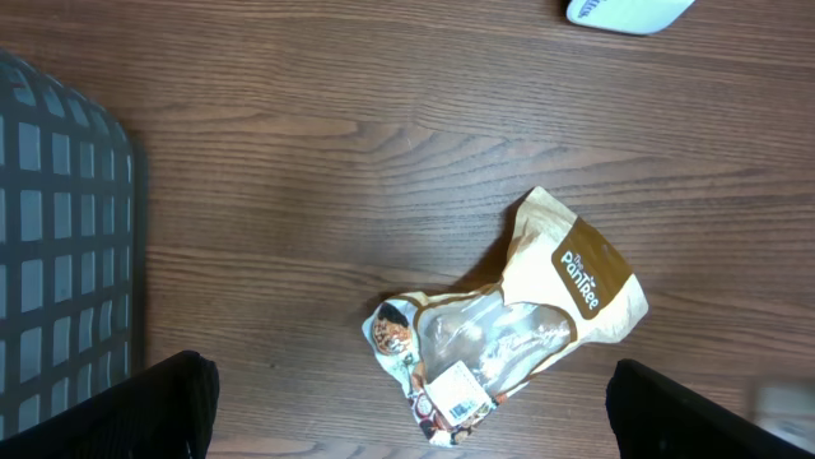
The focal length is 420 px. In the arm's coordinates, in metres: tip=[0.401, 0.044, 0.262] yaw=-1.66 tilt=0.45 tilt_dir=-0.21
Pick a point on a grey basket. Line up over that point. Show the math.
Grey basket: at (71, 247)
Going straight down, the gripper lands at: (390, 266)
Error right in the picture ≈ -0.188 m
Error up in the picture ≈ 0.020 m
Picture right, in the arm's axes = (cos(yaw), sin(yaw)) = (cos(-1.66), sin(-1.66)) = (-0.089, -0.996)
Picture up, in the arm's axes = (-sin(yaw), cos(yaw)) = (0.996, -0.089)
Move = error right × picture right + error up × picture up = -0.188 × (-0.089, -0.996) + 0.020 × (0.996, -0.089) = (0.037, 0.185) m
Goal = tip + move = (0.401, 0.044) + (0.037, 0.185) = (0.438, 0.229) m
Length of the move = √(0.037² + 0.185²) = 0.189 m
Lined up before moving (within 0.02 m)? 0.189 ≥ 0.02, so no
